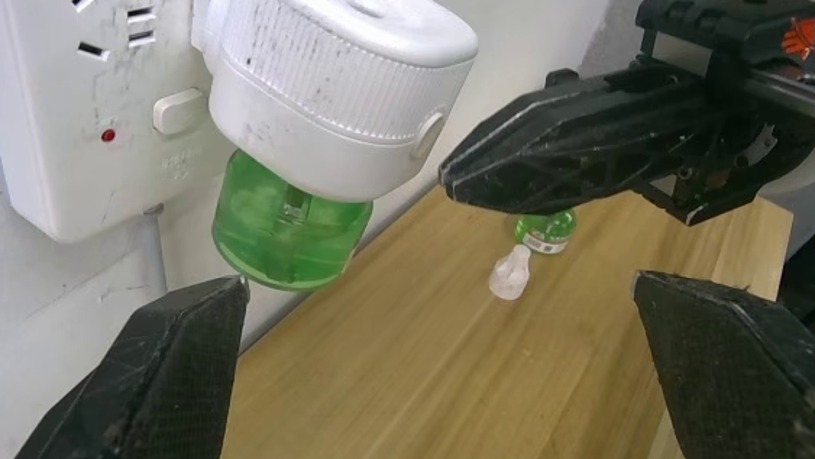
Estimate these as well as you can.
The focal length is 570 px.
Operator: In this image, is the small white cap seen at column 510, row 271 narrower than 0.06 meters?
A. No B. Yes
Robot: B
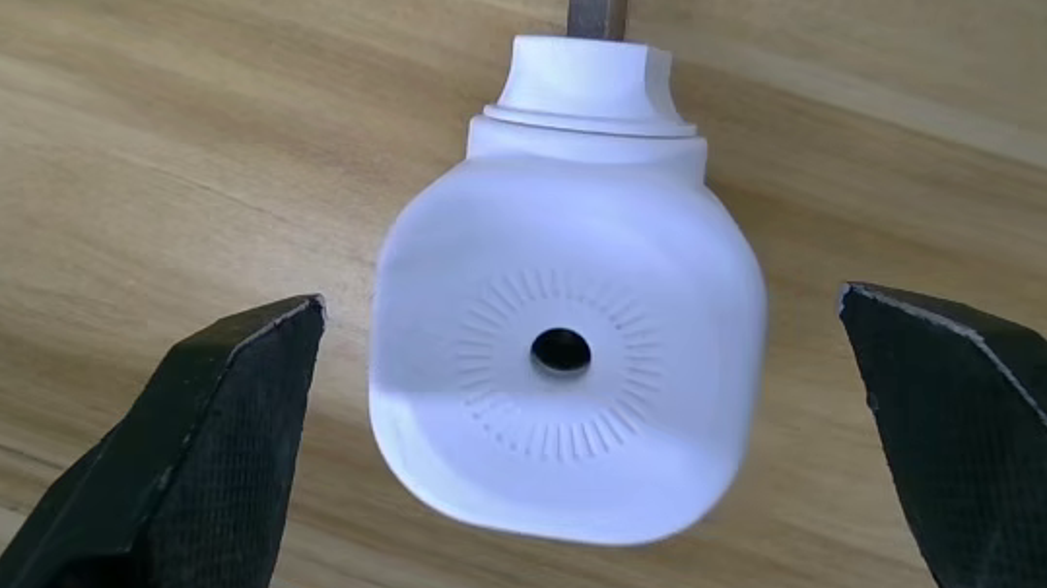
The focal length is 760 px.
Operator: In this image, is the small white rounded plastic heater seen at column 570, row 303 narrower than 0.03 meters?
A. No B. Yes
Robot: A
